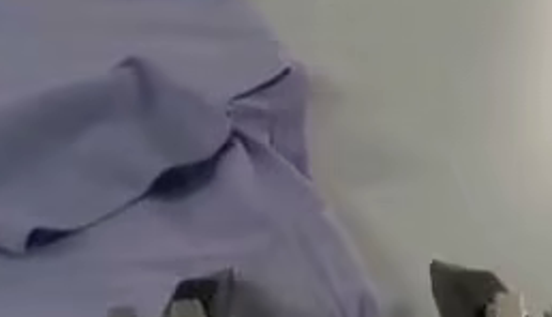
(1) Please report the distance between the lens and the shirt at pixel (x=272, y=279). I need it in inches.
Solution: 9 inches, roughly.
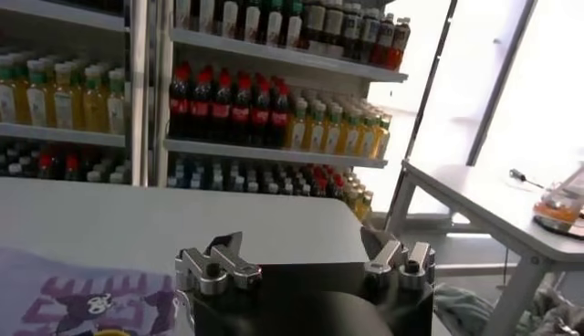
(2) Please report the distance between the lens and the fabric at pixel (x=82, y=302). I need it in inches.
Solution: 12 inches, roughly.
